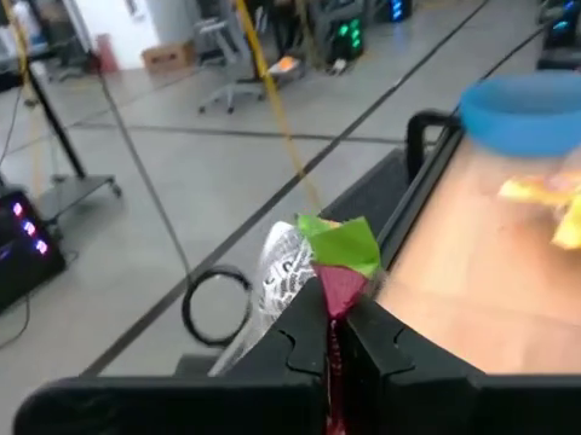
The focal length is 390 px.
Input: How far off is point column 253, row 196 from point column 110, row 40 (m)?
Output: 4.2 m
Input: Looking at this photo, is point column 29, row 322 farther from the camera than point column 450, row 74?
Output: No
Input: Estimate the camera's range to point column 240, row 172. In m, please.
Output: 2.6 m
